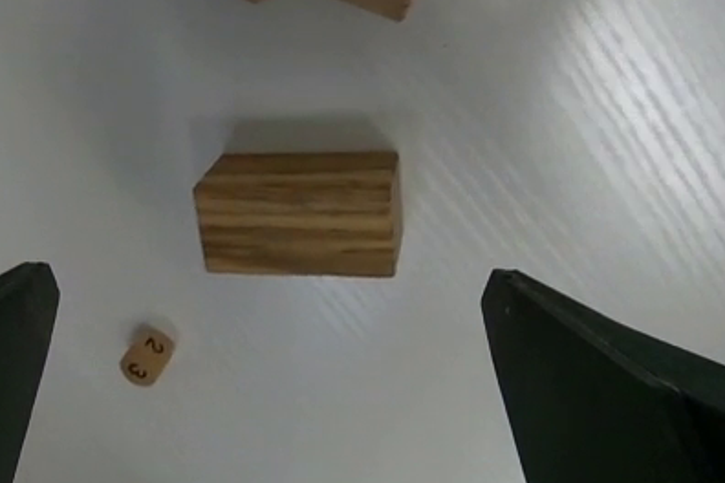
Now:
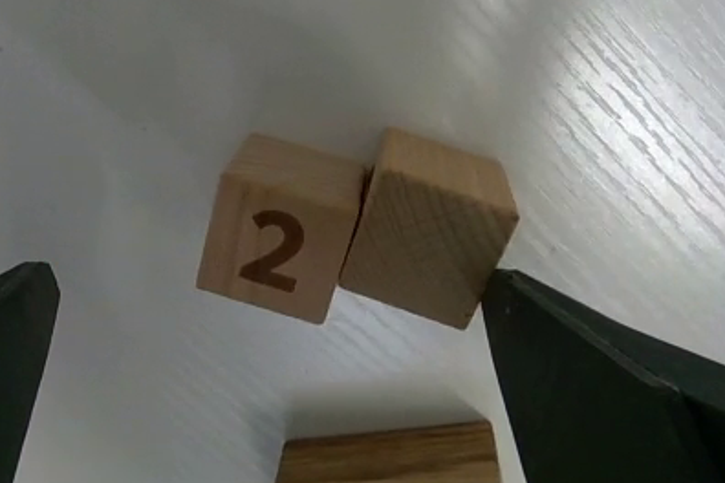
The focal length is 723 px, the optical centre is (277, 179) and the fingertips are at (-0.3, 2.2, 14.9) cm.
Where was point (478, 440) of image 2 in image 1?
[383, 159]
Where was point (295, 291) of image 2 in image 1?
out of view
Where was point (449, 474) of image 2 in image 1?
[351, 173]
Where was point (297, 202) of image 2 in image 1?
out of view
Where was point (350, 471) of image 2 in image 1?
[271, 169]
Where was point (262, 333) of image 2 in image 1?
[212, 31]
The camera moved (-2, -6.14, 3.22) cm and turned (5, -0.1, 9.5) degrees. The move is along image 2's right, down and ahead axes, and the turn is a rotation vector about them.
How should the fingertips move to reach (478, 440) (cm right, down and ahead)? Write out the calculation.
Match in image 1: (383, 159)
Lens distortion: small
With the camera's turn undone = (383, 159) rotated by (-5, 0.1, -9.5) degrees = (385, 205)
Shift in y = 205 − 440 = -235 px
Pixels from centre = 205 − 179 = 26 px
Depth = (focal length × move down − pixels from centre × move ahead) ÷ shift = (723 × (-6.14) − 26 × 3.22) ÷ (-235) = (-4439.22 − 83.72) ÷ (-235) = -4522.94 ÷ (-235) = 19.2 cm
Right of the camera = (x − centre x) × depth ÷ focal length = (478 − 277) × 19.2 ÷ 723 = 5.3 cm
Down from the camera = (y − centre y) × depth ÷ focal length = (440 − 179) × 19.2 ÷ 723 = 6.9 cm
From the fingertips = (right, down, depth) − fingertips = (5.3, 6.9, 19.2) − (-0.3, 2.2, 14.9) = (5.6, 4.7, 4.3) cm
Would the fingertips close on that exact spot? no
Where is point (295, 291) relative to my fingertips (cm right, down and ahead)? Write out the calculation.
Match in image 1: out of view, so can't triangulate
Depth by eye ≈ 16.0 cm
Right of the camera = (x − centre x) × depth ÷ focal length = (295 − 277) × 16.0 ÷ 723 = 0.4 cm
Down from the camera = (y − centre y) × depth ÷ focal length = (291 − 179) × 16.0 ÷ 723 = 2.5 cm
From the fingertips = (right, down, depth) − fingertips = (0.4, 2.5, 16.0) − (-0.3, 2.2, 14.9) = (0.7, 0.3, 1.1) cm
Would the fingertips close on that exact spot? maybe
